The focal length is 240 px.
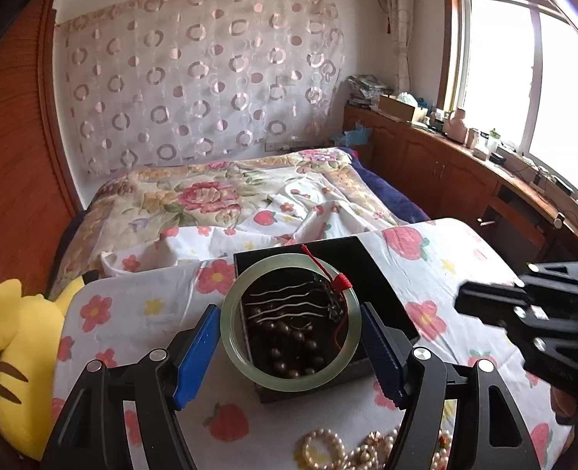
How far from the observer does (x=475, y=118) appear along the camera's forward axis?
1238 millimetres

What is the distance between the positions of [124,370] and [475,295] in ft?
0.615

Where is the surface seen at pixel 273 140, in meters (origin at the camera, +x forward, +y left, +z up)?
(1.931, 0.131, 0.807)

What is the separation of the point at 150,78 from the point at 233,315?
191.2cm

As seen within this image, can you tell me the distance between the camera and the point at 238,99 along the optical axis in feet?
5.311

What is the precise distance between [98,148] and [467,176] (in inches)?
100.36

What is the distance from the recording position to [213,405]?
0.153 metres

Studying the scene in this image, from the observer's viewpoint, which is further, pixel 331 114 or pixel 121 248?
pixel 331 114

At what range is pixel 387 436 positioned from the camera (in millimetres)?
130

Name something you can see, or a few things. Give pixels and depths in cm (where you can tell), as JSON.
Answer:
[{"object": "pale green jade bangle", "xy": [233, 339]}, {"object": "yellow plush toy", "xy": [8, 354]}, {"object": "black jewelry box", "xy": [384, 288], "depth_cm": 19.5}, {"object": "silver wavy hair comb", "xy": [283, 304], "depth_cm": 22.5}]

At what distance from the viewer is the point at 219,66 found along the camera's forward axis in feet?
4.568

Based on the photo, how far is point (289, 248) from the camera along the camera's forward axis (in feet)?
0.736

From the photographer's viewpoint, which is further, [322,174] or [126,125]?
[126,125]

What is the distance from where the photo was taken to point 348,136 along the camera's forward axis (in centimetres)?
164.5

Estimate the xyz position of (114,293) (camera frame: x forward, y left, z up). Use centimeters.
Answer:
(23.2, 21.8, -7.0)

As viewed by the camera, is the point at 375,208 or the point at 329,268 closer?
the point at 329,268

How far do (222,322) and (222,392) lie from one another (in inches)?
4.23

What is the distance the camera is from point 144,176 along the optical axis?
1.015 m
